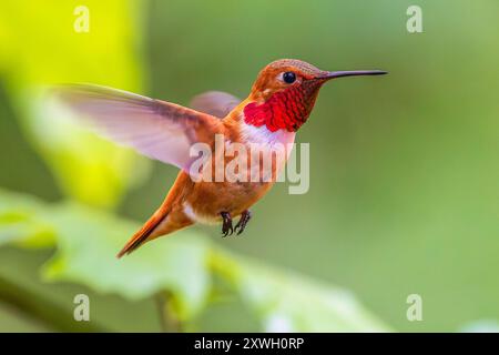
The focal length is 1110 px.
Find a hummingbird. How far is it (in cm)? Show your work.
Location: (202, 125)
Edge pixels: (104, 137), (386, 72)
Size in pixels = √((386 − 104)² + (137 − 72)²) = 289 px
Physical size ≈ 7.2 cm
Distance from the camera = focal length × physical size / size in pixels = 1110 × 7.2 / 289 = 27.7 cm
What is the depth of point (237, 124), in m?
0.273
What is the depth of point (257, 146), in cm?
26.5
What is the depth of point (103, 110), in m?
0.267
